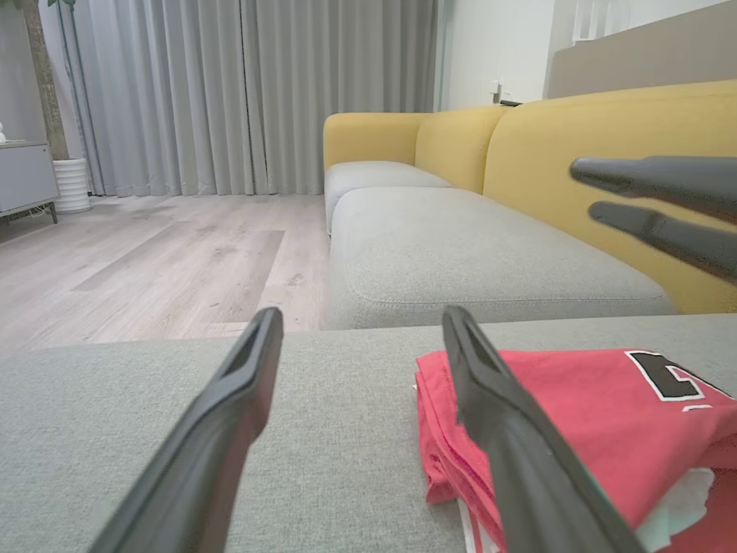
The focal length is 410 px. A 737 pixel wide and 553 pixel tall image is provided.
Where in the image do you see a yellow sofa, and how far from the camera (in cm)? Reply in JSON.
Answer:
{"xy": [659, 128], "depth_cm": 77.8}

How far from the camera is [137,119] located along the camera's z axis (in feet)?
10.769

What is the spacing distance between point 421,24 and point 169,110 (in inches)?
85.11

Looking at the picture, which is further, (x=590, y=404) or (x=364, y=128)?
(x=364, y=128)

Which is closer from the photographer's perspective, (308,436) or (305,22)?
(308,436)

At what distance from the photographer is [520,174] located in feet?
4.370

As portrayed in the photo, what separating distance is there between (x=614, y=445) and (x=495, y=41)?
8.116 feet

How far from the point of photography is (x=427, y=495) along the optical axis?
0.210 m

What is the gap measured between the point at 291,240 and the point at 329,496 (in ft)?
6.549

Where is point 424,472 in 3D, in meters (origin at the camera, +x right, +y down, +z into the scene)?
(0.032, 0.111, 0.228)

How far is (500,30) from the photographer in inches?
84.07

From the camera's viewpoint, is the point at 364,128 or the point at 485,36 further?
the point at 364,128

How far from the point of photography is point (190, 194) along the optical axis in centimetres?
352.3

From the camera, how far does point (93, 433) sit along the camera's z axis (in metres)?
0.271

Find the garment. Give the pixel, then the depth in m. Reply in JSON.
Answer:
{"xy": [577, 420], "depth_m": 0.221}

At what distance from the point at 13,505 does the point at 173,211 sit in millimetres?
2942

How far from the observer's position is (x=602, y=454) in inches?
7.73

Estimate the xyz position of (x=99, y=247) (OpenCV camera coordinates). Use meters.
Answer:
(-1.340, -0.145, 1.985)

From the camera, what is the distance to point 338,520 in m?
0.208
